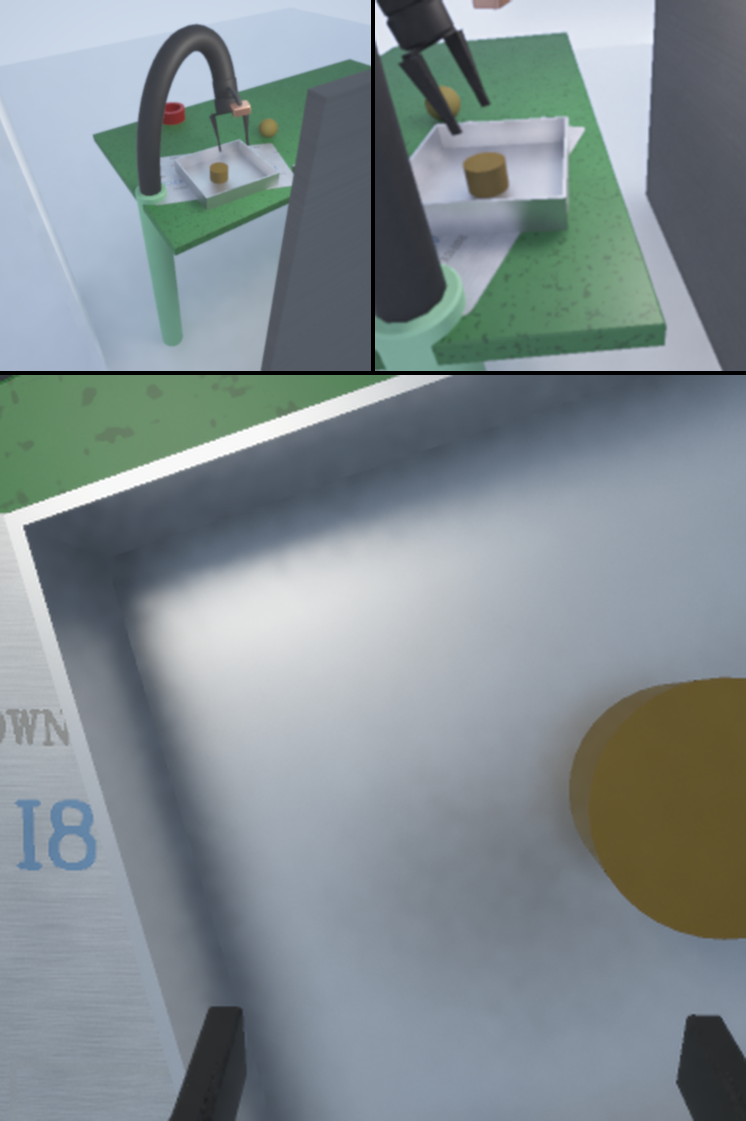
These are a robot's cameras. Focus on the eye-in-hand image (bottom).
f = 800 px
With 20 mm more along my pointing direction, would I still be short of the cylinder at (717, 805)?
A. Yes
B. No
A
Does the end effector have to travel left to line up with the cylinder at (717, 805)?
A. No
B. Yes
A
